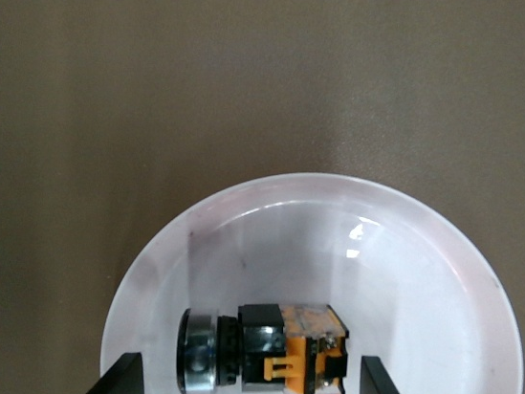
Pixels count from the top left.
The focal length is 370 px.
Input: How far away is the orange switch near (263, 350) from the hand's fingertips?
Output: 24 millimeters
